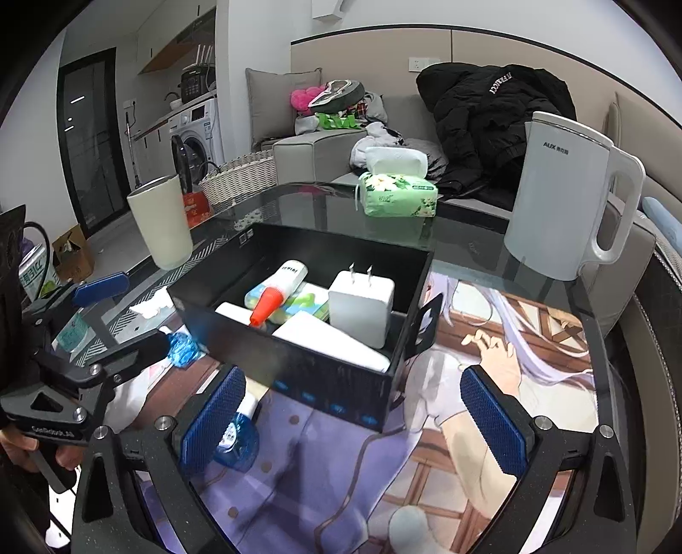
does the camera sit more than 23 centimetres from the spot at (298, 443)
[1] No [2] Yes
[1] No

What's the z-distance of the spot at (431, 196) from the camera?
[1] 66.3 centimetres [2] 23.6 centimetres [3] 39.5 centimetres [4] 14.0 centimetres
[3] 39.5 centimetres

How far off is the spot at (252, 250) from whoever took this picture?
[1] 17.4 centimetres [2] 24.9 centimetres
[2] 24.9 centimetres

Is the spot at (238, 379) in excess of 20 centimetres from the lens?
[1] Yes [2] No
[2] No

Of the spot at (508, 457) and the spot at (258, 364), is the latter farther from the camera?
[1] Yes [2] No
[1] Yes

